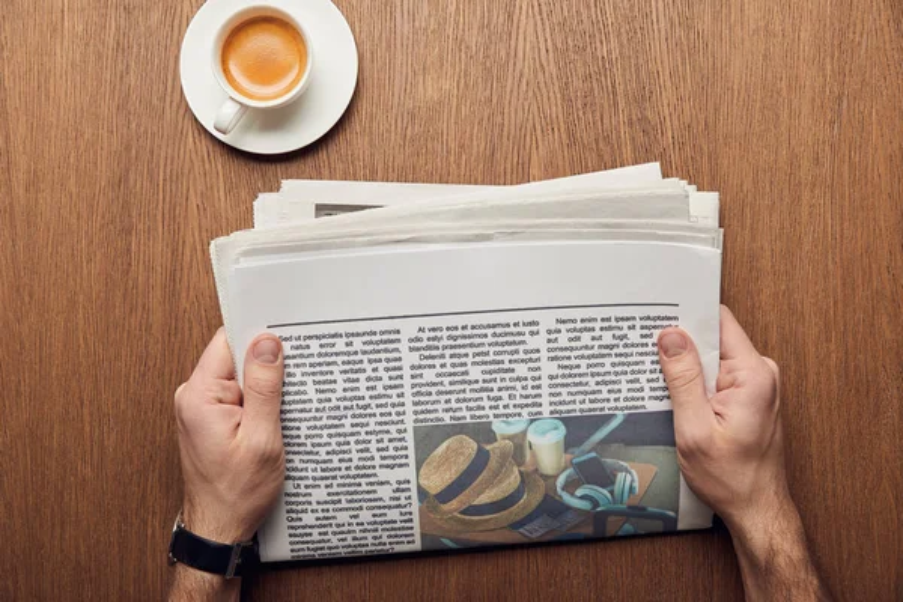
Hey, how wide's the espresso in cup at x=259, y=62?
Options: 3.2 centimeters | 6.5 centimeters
6.5 centimeters
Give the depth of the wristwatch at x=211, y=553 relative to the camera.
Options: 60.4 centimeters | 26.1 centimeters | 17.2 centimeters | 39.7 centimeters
60.4 centimeters
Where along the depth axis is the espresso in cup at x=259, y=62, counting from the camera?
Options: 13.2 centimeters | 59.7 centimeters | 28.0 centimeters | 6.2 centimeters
59.7 centimeters
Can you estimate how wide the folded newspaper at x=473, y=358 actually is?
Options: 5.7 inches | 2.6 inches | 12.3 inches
12.3 inches
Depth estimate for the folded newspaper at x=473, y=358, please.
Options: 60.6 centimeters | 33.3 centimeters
60.6 centimeters
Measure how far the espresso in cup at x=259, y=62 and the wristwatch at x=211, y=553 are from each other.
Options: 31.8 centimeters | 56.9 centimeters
31.8 centimeters
